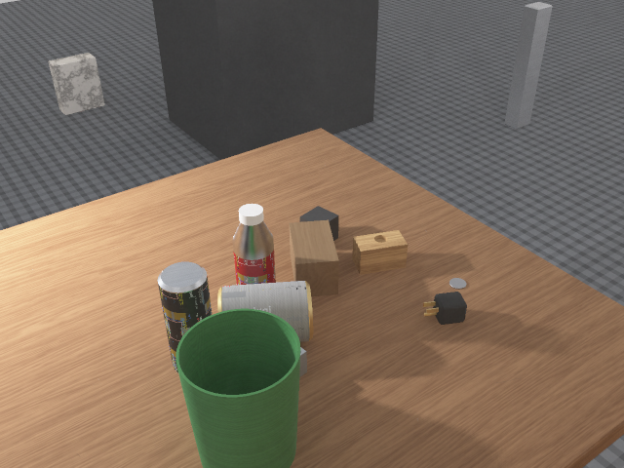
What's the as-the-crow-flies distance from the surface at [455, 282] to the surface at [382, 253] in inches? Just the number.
4.2

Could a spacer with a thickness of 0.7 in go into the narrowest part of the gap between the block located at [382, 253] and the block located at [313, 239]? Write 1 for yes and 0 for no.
1

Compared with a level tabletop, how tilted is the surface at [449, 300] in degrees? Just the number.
1

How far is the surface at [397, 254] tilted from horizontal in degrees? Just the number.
90

